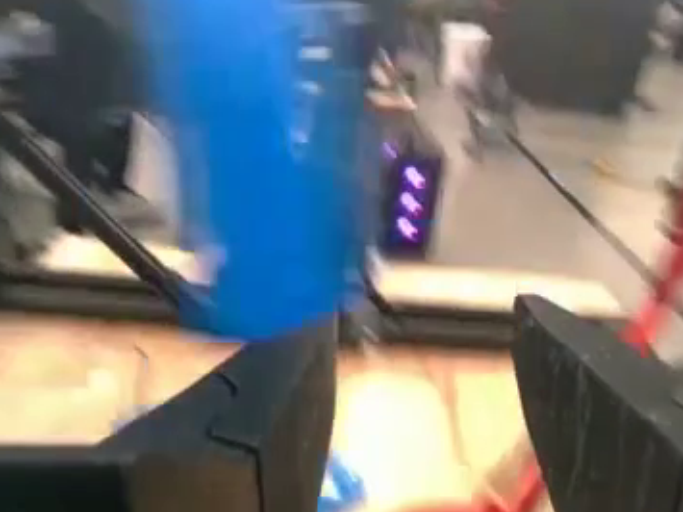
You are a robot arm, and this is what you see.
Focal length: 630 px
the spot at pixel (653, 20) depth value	4232 mm
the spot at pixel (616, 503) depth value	71 mm
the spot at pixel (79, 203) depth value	635 mm
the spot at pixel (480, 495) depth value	507 mm
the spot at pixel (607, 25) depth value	4306 mm
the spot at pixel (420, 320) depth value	724 mm
